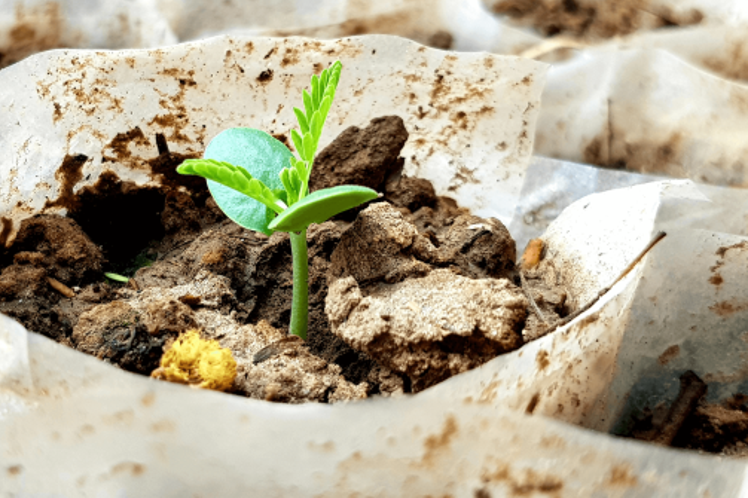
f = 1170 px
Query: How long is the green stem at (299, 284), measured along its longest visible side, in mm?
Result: 19 millimeters.
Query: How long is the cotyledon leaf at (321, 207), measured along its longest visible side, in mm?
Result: 18 millimeters.
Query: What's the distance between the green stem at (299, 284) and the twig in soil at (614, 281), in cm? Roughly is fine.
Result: 6 centimeters.
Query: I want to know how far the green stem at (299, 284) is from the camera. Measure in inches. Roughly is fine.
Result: 8 inches.
